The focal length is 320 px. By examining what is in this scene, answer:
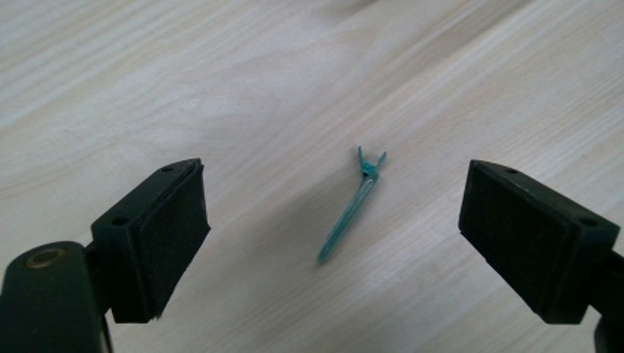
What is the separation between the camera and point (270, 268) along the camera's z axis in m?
0.14

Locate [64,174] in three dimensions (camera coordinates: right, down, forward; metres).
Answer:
(-0.110, -0.001, 0.141)

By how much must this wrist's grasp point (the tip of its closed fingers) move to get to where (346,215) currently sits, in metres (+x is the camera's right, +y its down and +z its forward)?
(0.005, 0.010, 0.023)

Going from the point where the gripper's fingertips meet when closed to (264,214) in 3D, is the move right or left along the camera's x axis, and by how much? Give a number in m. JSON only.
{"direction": "left", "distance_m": 0.031}

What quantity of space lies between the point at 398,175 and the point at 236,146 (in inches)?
2.98

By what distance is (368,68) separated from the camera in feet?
0.49

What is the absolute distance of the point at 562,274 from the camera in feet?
0.23

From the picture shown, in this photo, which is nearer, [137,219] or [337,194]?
[137,219]

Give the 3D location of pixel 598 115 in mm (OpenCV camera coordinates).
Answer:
(140, -29, 153)

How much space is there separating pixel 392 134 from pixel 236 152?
7.3cm

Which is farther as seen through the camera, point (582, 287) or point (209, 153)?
point (209, 153)

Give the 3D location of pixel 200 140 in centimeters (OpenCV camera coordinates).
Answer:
(-5.0, -1.6, 14.5)

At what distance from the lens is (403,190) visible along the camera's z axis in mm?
147

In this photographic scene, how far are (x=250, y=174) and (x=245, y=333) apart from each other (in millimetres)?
70

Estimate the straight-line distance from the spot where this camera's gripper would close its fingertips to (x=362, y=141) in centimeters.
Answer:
4.4

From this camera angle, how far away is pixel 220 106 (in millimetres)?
147

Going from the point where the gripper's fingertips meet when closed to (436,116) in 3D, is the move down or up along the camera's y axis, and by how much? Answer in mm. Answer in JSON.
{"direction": "up", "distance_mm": 35}

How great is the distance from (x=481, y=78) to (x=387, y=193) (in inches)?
2.87

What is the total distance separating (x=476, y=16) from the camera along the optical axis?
0.509ft

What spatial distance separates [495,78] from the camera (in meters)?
0.15

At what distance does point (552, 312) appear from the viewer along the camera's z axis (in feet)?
0.24

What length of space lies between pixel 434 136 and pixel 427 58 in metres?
0.04

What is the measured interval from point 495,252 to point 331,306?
3.01 inches

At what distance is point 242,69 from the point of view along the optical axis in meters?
0.15
